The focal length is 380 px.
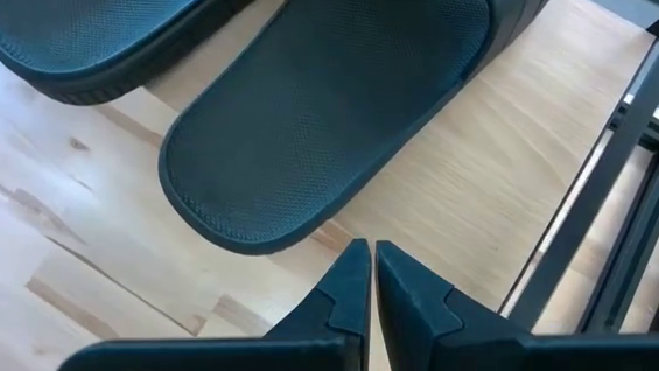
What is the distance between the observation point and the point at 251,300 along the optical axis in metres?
0.335

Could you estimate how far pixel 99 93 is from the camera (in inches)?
7.56

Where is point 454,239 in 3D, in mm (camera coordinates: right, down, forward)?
(65, 28, 194)

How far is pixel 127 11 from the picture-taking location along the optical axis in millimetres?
201

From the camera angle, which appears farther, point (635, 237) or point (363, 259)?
point (635, 237)

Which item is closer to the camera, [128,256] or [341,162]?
[341,162]

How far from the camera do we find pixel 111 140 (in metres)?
0.375

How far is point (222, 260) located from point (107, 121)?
0.179 meters

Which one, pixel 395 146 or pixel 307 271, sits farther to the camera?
pixel 307 271

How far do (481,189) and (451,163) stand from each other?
0.067 ft

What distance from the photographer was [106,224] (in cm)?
35.6

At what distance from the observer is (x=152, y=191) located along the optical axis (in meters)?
0.361

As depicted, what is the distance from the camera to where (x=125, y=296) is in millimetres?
340

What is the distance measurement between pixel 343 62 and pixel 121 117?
0.282 m

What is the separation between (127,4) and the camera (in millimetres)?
202

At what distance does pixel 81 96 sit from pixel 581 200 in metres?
0.250

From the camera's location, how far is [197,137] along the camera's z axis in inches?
7.09

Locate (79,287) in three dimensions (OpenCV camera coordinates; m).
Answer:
(-0.221, 0.091, 0.344)

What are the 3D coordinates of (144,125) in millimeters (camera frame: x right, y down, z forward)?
(-179, -58, 377)

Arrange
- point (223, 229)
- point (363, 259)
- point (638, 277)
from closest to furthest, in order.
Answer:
point (363, 259) < point (223, 229) < point (638, 277)

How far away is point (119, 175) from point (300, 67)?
259 mm

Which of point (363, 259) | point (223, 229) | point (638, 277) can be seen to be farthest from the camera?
point (638, 277)
